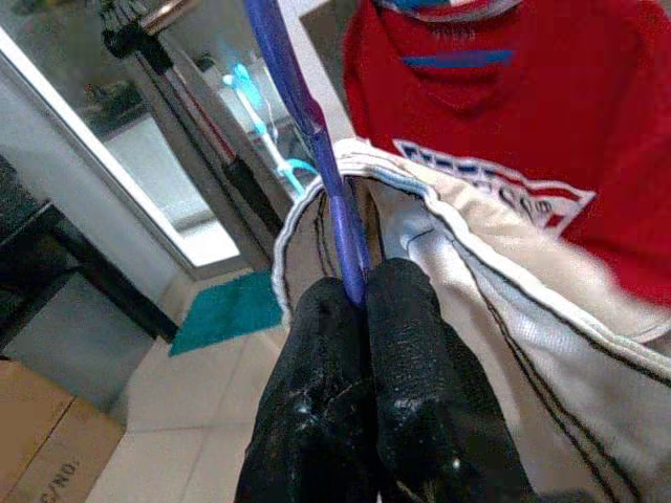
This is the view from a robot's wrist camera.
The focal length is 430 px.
**Question:** Measure how far pixel (456, 73) and pixel (363, 124) are from each other. (in m) Roughly is fine.
**Answer:** Looks like 0.18 metres.

**Question:** In this picture, how far from the camera is pixel (208, 167) (m)? Roughly is fine.
**Answer:** The depth is 1.25 metres.

**Question:** How far away from the viewer does pixel (497, 165) sit (m)? Roughly is fine.
**Answer:** Estimated at 0.43 metres.

**Question:** What is the depth value of pixel (585, 202) (m)? Roughly is fine.
**Answer:** It's 0.38 metres away.

**Question:** Is pixel (524, 167) set back farther from the camera than pixel (363, 124)? Yes or no?
**Answer:** No.

**Question:** Tell me the distance from the viewpoint to pixel (456, 73). (in m) Roughly is fine.
**Answer:** Estimated at 0.40 metres.

**Question:** Check: pixel (460, 365) nearer than 0.11 metres to camera? Yes or no?
**Answer:** Yes.

**Question:** How much is the distance from pixel (585, 202) to pixel (524, 167) (m)? Roughly is fine.
**Answer:** About 0.06 metres.

